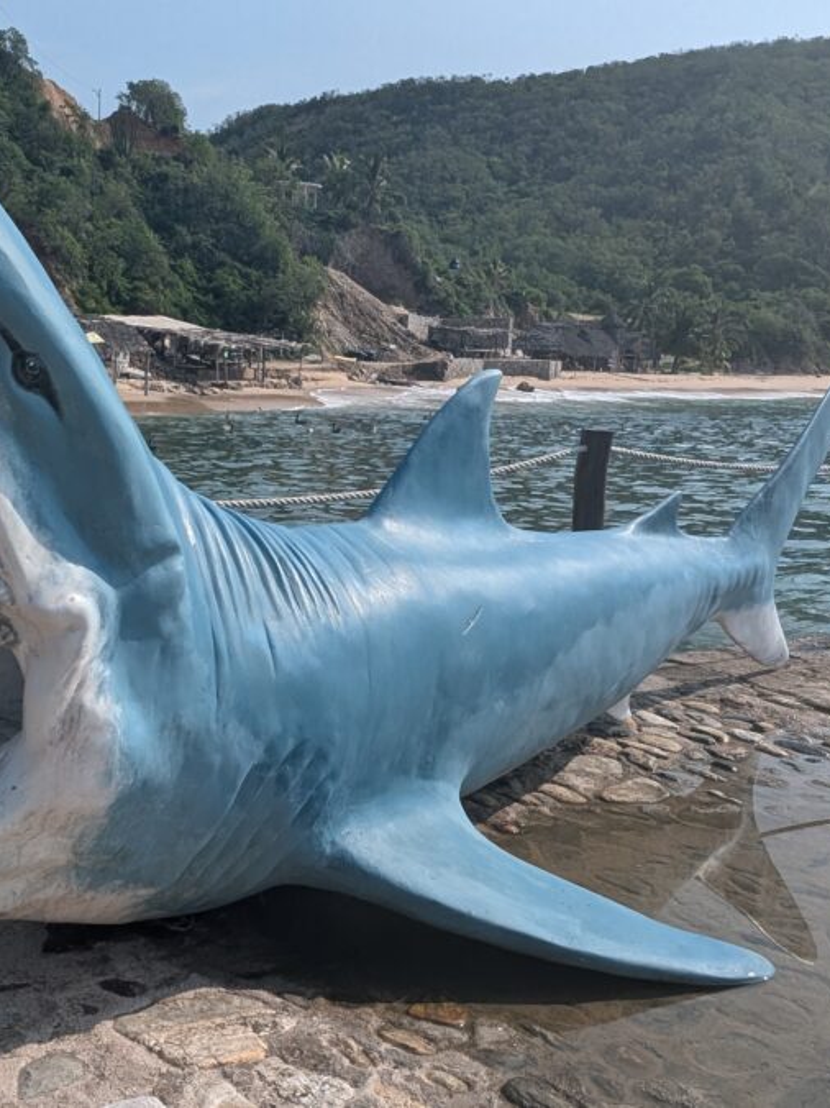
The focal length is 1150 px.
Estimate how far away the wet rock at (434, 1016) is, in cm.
290.0
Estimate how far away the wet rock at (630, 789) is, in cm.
466.0
